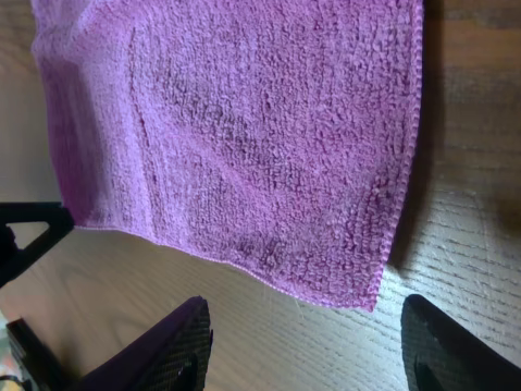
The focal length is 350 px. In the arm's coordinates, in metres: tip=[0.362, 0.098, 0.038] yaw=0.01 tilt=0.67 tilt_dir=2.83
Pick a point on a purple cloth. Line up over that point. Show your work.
Purple cloth: pixel (235, 104)
Spot straight below the gripper: (367, 271)
Offset right in the picture ~ -0.071 m
Offset up in the picture ~ 0.058 m
Picture right, in the arm's axes = (cos(yaw), sin(yaw)) = (cos(0.01), sin(0.01)) = (1.000, 0.010)
Picture up, in the arm's axes = (-sin(yaw), cos(yaw)) = (-0.010, 1.000)
Move = offset right * picture right + offset up * picture up = -0.071 * (1.000, 0.010) + 0.058 * (-0.010, 1.000) = (-0.072, 0.057) m
New position = tip + move = (0.362, 0.098) + (-0.072, 0.057) = (0.290, 0.155) m
Distance to move = sqrt((-0.072)**2 + 0.057**2) = 0.092 m
Lined up already (within 0.02 m)? 0.092 >= 0.02, so no
